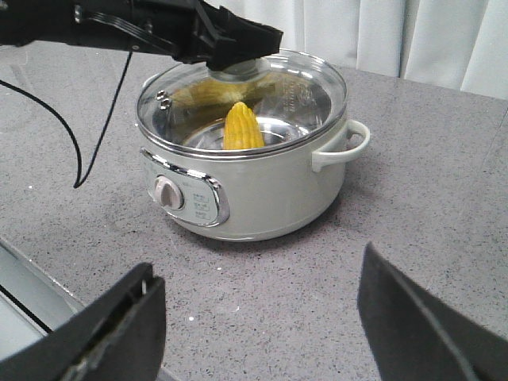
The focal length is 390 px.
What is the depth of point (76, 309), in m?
0.426
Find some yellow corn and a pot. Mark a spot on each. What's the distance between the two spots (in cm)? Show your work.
Yellow corn: at (242, 132), depth ≈ 46.2 cm
Pot: at (255, 194), depth ≈ 38.3 cm
Offset in the image plane ≈ 7.1 cm
Depth offset = 46.2 - 38.3 = 7.9 cm
Total distance = √(offset in the image plane² + depth offset²) = √(7.1² + 7.9²) = 10.6 cm
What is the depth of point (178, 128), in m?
0.493
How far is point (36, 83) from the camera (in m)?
0.835
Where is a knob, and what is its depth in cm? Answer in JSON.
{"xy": [168, 196], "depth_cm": 40.5}
